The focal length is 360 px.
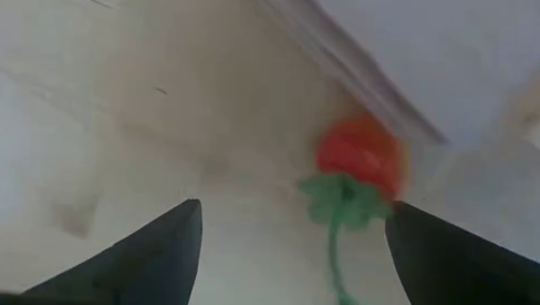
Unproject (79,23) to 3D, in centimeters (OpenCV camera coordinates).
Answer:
(-5.3, -3.6, 10.0)

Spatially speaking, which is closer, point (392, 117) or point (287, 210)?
point (392, 117)

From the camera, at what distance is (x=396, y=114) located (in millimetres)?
96

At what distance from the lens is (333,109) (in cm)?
10.6

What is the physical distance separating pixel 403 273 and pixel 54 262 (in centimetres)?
11.9

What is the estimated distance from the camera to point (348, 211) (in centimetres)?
11.1

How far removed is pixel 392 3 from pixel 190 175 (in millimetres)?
75

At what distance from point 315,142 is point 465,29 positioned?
0.05m

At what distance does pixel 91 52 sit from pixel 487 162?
0.12m

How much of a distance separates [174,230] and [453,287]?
0.198 ft

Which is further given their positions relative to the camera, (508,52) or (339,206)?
(339,206)

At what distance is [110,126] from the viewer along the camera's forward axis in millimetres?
110

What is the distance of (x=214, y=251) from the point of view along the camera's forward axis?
0.12 metres

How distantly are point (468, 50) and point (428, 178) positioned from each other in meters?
0.04

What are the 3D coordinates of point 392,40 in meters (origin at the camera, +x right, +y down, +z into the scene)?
(0.027, -0.024, 0.079)

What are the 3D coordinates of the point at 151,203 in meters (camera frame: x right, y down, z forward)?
(-0.040, 0.017, 0.119)

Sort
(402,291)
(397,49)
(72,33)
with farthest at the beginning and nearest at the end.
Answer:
(402,291) → (72,33) → (397,49)

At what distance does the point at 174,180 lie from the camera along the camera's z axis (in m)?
0.12

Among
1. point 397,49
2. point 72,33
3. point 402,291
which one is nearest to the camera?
point 397,49

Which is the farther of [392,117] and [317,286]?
[317,286]

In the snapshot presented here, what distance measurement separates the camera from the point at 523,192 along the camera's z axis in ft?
0.37

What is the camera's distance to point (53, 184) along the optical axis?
118 millimetres

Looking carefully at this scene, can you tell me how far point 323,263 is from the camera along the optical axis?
0.12m
